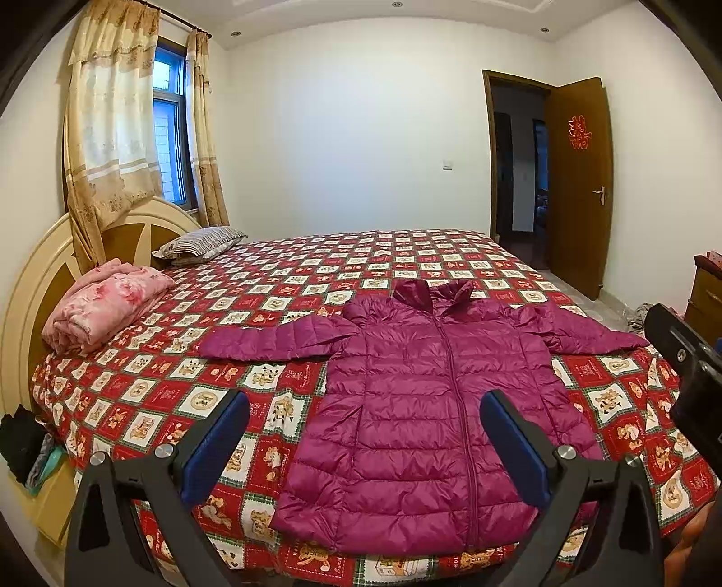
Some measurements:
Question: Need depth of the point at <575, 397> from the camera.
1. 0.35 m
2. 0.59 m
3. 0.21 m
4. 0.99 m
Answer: 1.

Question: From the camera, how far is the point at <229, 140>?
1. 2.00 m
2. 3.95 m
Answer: 1.

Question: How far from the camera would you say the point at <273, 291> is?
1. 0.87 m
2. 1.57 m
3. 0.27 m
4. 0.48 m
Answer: 1.

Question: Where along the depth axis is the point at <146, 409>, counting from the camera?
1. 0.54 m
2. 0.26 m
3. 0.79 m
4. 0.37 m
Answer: 4.

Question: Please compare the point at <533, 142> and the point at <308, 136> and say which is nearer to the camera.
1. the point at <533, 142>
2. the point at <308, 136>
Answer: 2.

